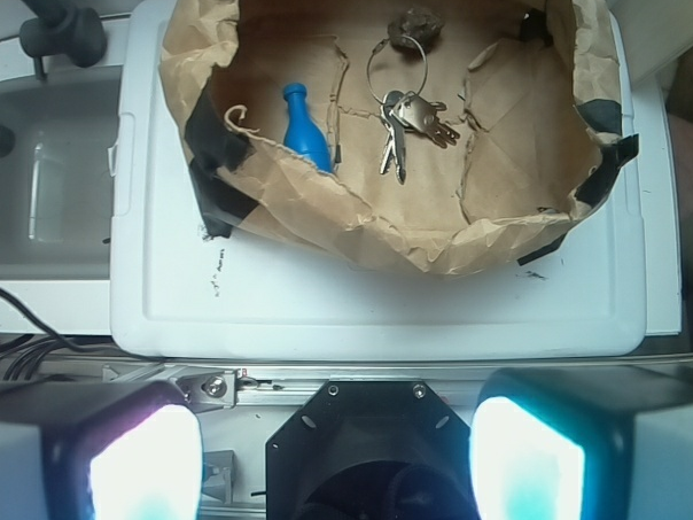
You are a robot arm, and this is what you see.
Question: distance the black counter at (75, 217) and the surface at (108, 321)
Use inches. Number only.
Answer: Can't see any black counter

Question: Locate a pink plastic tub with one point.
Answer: No pink plastic tub visible

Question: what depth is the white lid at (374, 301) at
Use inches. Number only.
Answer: 10.9

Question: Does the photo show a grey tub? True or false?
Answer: True

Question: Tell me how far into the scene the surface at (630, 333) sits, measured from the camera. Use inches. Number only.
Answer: 11.1

